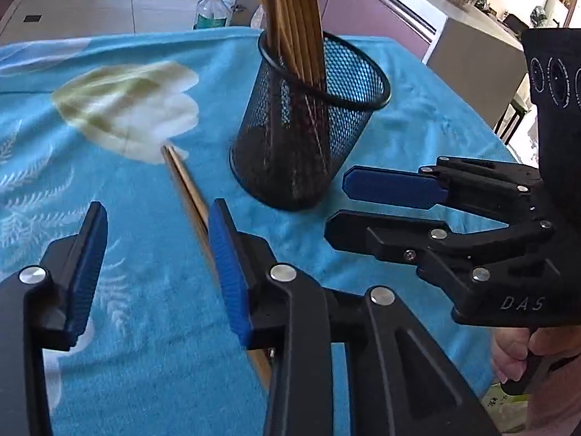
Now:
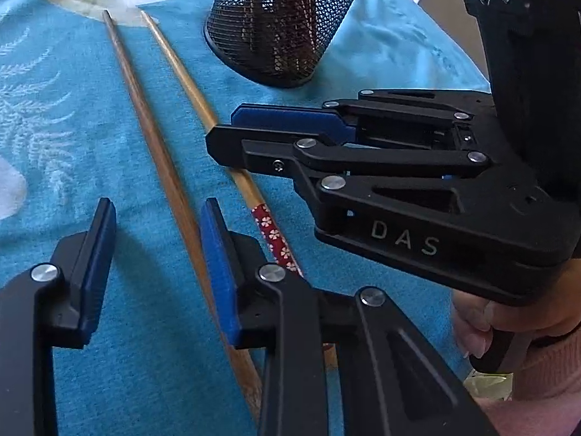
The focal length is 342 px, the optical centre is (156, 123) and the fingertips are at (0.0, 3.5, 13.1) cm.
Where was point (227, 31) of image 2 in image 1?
[250, 161]
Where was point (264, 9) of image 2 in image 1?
[284, 137]
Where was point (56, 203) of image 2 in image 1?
[118, 336]
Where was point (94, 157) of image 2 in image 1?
[145, 297]
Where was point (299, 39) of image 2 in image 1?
[313, 168]
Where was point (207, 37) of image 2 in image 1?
[232, 167]
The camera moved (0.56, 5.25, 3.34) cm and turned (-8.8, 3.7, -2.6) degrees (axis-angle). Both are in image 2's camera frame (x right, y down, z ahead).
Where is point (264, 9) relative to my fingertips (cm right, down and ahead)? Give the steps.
Match in image 1: (284, 137)
Lens distortion: too large to triangulate
Depth ~ 17.1 cm
Right of the camera ~ 5.9 cm
Down from the camera ~ -6.2 cm
Offset = (right, down, depth) - fingertips = (5.9, -6.2, 17.1) - (0.0, 3.5, 13.1) = (5.9, -9.7, 4.0) cm
Would closing now pinch that exact spot? no
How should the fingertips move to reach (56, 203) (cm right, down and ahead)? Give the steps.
Match in image 1: (118, 336)
Lens distortion: too large to triangulate
Depth ~ 12.9 cm
Right of the camera ~ -4.0 cm
Down from the camera ~ 3.2 cm
Offset = (right, down, depth) - fingertips = (-4.0, 3.2, 12.9) - (0.0, 3.5, 13.1) = (-4.0, -0.3, -0.2) cm
Would closing now pinch that exact spot? maybe
